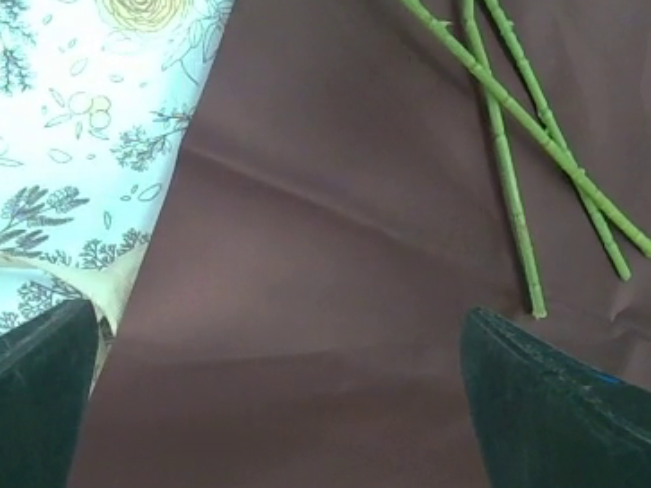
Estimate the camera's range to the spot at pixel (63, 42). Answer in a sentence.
Its depth is about 27.0 centimetres.

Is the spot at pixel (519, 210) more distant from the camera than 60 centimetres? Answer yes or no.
No.

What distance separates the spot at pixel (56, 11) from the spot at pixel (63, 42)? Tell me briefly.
Looks like 1.2 centimetres.

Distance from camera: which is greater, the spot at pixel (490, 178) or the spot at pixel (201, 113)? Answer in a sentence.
That would be the spot at pixel (490, 178).

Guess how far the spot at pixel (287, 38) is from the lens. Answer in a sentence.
It's 29.0 centimetres away.

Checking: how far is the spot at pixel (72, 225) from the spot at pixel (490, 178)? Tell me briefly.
approx 18.7 centimetres

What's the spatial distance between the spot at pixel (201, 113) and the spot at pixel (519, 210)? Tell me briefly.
About 15.4 centimetres apart.

